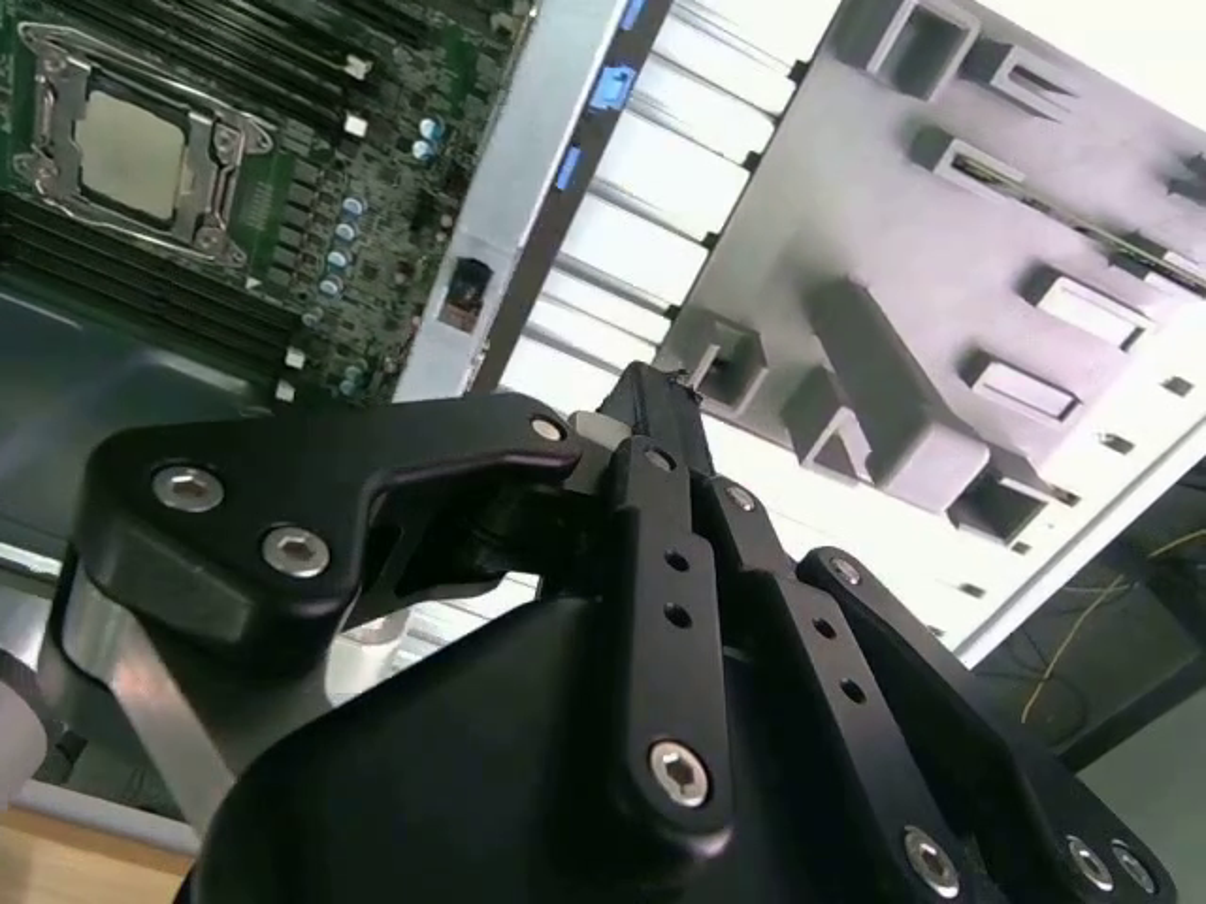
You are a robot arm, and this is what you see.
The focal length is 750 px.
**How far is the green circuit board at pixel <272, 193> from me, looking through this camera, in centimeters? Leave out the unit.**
32.8

